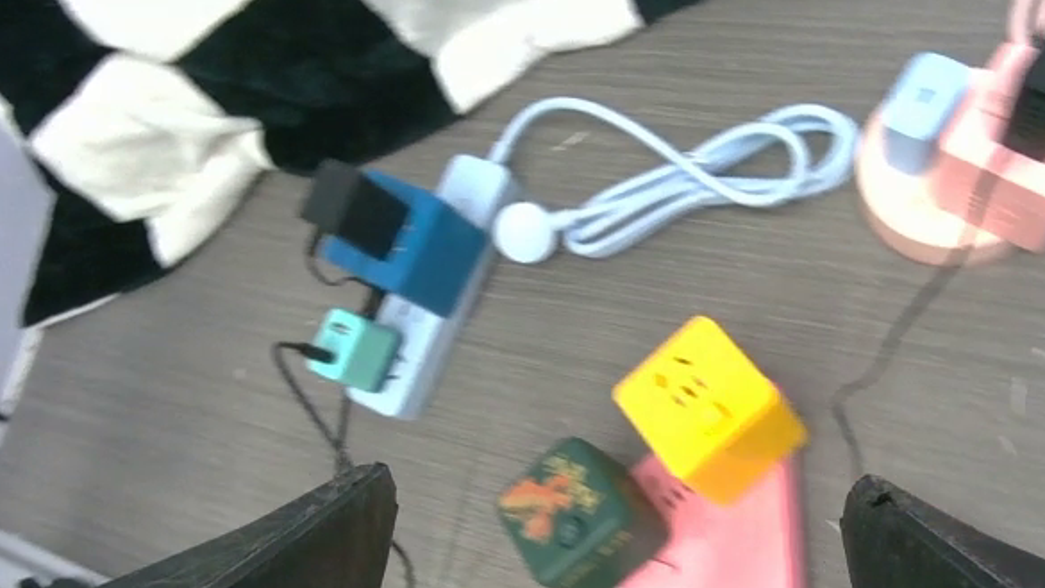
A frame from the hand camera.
Input: If you crop this photo a little at a time from the top edge, which of the power strip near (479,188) or the teal plug gets cut off first?
1: the power strip 2: the teal plug
Output: 1
Input: If the photo were read like a map with north at the top, which of the teal plug or the power strip would be further north?
1: the power strip 2: the teal plug
Output: 1
Input: Which side should I shove the teal plug from, right or left, so it slides out of the frame across the more distant side edge?
1: right 2: left
Output: 2
